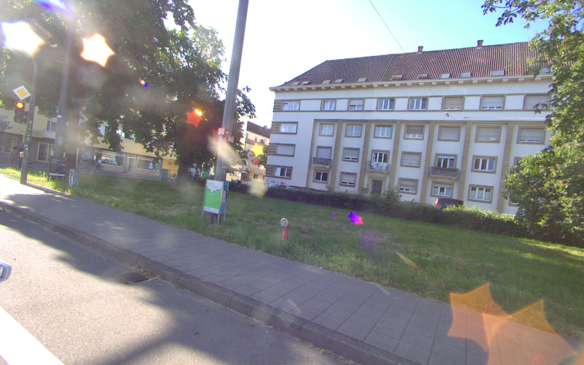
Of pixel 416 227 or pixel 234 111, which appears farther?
pixel 416 227

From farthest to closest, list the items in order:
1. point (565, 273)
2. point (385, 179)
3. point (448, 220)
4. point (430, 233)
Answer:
point (385, 179)
point (448, 220)
point (430, 233)
point (565, 273)

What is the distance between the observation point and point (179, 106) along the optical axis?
18.8 m

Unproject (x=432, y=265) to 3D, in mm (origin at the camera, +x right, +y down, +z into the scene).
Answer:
(2929, 1521, 6336)

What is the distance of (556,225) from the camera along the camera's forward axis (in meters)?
10.2

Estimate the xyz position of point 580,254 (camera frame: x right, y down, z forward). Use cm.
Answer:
(1321, 281, 1383)

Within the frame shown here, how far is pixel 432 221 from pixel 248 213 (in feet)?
42.0

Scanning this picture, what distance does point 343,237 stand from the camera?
30.2ft

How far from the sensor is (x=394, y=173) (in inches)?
1419

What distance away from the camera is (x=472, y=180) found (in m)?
32.6

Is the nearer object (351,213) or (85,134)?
(85,134)

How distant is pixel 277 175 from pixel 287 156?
10.3 feet

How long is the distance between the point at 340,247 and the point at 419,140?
104ft

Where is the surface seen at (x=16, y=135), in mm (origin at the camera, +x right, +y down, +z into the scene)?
(-32926, -6294, 35715)

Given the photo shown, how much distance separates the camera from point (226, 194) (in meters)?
8.75

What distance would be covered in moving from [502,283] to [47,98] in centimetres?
2538

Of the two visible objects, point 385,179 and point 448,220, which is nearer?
point 448,220

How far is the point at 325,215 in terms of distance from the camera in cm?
1491

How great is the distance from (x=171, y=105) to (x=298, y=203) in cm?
1110

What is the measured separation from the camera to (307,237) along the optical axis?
8706 mm

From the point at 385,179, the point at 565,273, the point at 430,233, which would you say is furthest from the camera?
the point at 385,179

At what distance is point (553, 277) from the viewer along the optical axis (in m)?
6.61

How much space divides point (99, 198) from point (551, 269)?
1373 centimetres
